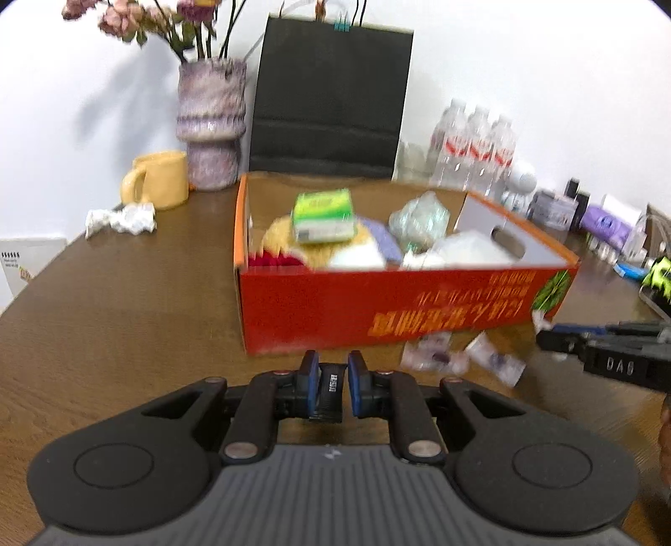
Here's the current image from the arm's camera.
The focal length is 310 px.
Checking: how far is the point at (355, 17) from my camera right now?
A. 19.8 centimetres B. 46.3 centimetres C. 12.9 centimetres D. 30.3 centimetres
B
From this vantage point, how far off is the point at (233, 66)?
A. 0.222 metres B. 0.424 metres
B
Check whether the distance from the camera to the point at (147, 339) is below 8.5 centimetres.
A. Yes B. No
B
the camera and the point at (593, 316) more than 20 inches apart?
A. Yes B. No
B
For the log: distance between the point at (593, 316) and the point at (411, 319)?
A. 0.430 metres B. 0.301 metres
B
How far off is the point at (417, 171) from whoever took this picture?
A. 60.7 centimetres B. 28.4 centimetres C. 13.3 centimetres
A
